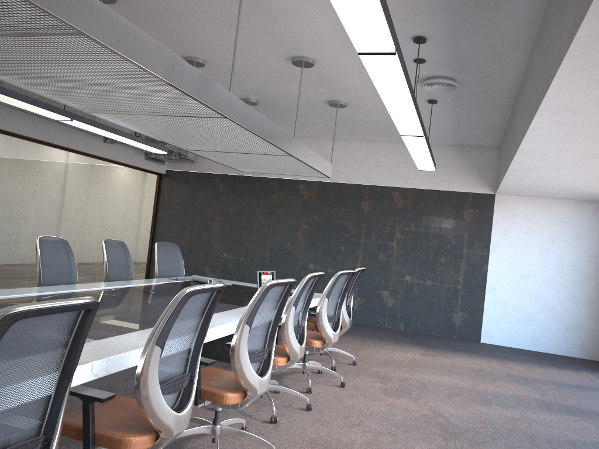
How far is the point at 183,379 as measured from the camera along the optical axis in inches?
98.3

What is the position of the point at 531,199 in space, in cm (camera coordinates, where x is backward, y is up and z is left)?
(-871, 42, -389)

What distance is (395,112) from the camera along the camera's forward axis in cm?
395

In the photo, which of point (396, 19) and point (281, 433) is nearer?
point (281, 433)

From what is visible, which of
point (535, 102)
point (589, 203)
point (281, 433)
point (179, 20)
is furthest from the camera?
point (589, 203)

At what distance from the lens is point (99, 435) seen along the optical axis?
7.53ft

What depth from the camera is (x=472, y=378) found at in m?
6.11

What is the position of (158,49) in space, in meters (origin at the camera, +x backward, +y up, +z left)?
(-3.10, 1.04, 0.84)

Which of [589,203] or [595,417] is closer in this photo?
[595,417]

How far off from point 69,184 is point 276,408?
233 inches

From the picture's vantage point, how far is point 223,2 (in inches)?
175

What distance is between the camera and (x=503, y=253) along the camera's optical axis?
8.78 meters

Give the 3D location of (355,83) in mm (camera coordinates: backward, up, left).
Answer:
(-6277, 1702, -683)

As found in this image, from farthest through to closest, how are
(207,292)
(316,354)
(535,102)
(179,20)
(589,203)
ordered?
(589,203), (316,354), (179,20), (535,102), (207,292)

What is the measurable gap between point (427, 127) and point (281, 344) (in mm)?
4015

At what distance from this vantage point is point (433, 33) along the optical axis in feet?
15.1

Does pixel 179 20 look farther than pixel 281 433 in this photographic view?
Yes

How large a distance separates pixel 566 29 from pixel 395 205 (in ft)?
21.7

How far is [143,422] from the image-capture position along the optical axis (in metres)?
2.50

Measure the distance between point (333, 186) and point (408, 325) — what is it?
2.87 m

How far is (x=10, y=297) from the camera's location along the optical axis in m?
3.83

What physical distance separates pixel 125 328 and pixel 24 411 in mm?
1543

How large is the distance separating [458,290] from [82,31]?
25.5 ft
